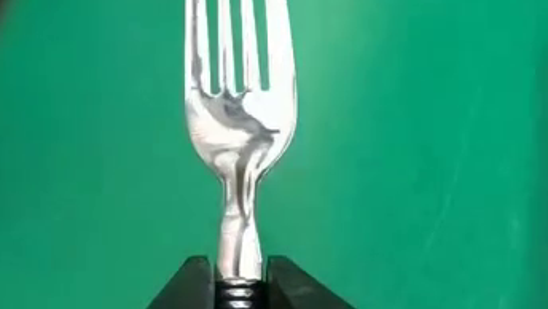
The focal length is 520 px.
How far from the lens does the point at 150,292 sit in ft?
0.584

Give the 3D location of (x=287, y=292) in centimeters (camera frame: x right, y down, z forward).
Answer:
(0.2, 2.3, 8.7)

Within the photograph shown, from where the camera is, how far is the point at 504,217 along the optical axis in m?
0.192

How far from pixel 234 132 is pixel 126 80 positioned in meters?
0.129

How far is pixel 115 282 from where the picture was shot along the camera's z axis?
0.180 m

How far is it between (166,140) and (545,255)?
0.141m

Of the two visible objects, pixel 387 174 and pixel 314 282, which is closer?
pixel 314 282

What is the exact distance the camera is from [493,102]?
0.214 m

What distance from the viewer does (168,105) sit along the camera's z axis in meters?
0.213

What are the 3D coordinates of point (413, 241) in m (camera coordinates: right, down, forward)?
(0.048, 0.031, 0.188)

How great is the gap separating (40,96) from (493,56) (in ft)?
0.612

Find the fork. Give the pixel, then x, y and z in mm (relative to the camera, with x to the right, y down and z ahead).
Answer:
(236, 123), at (-8, -6, 107)

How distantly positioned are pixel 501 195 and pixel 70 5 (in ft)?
0.650

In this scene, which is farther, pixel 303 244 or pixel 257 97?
pixel 303 244

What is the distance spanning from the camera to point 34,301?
0.176 meters

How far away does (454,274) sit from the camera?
0.599 ft

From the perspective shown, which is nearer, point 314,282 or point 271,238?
point 314,282

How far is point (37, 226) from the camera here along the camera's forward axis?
0.188m
